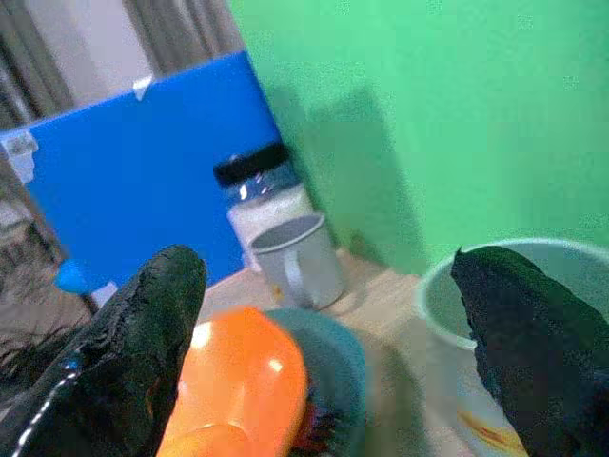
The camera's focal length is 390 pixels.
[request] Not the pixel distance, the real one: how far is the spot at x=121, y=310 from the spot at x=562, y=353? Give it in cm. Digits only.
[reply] 7.6
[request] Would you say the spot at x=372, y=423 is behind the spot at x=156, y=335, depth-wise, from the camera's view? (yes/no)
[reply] Yes.
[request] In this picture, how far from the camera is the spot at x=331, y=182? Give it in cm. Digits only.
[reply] 43.2
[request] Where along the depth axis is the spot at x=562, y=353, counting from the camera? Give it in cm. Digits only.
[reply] 6.2
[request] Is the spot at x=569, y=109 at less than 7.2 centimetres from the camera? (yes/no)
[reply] No.
